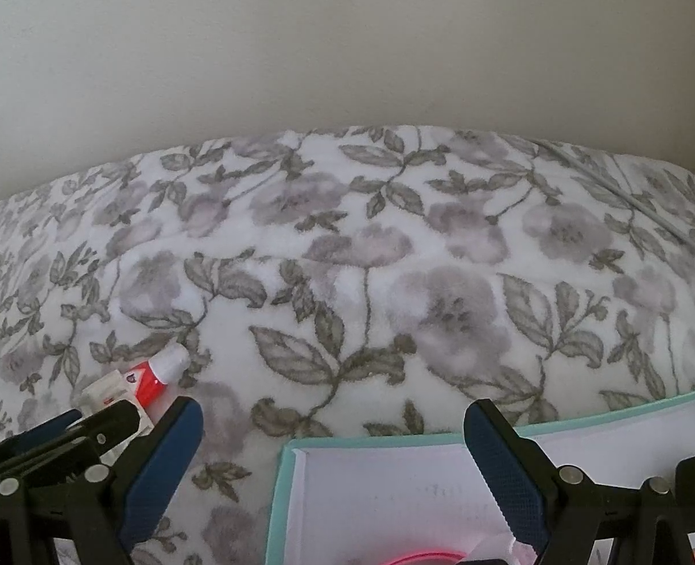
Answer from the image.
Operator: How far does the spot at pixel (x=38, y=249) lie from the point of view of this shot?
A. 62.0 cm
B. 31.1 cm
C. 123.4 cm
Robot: B. 31.1 cm
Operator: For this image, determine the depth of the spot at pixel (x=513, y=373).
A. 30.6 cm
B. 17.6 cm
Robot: B. 17.6 cm
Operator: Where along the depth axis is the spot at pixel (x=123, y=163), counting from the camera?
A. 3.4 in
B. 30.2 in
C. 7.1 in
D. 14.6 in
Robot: D. 14.6 in
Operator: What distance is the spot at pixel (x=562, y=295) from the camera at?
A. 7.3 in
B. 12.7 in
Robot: A. 7.3 in
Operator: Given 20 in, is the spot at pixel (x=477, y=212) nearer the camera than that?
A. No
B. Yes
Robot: B. Yes
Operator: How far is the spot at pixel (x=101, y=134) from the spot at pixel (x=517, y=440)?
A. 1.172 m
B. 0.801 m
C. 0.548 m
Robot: C. 0.548 m
